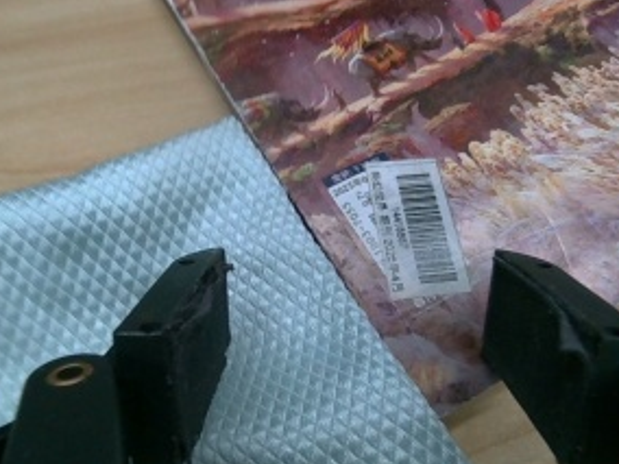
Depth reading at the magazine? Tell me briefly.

That's 0.14 meters.

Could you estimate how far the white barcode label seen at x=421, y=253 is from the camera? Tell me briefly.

I'd say 0.12 meters.

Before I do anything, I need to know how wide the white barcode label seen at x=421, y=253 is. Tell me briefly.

0.02 meters, roughly.

